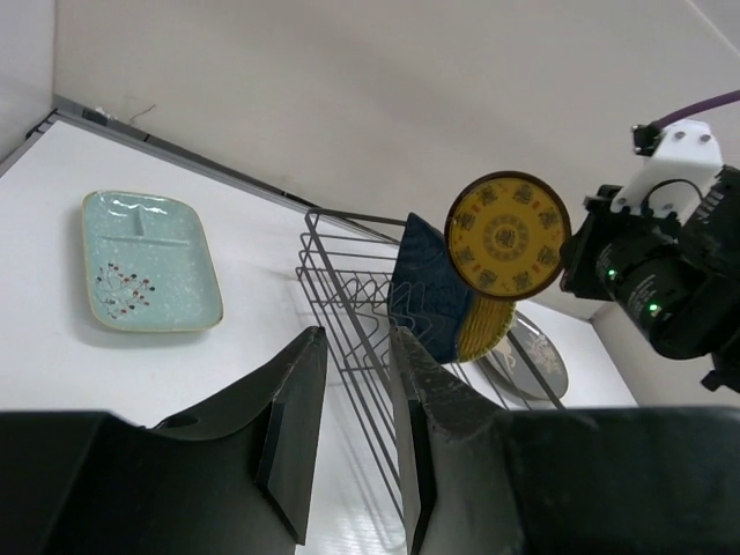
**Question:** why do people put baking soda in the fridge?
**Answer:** It helps absorb unwanted odors.

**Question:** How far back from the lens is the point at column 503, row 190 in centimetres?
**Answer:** 52.6 cm.

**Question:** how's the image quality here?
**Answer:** Fairly clear, slightly soft and grainy

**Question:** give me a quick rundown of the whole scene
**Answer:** A white table holds a pale green rectangular dish on the left and a wire rack with several plates and dishes toward the right. Another robot arm at the right is by a round yellow patterned plate above the rack. Dark gripper fingers fill the bottom of the view, and a plain light wall is behind.

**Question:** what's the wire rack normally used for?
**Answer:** It holds dishes upright so they can dry or be stored.

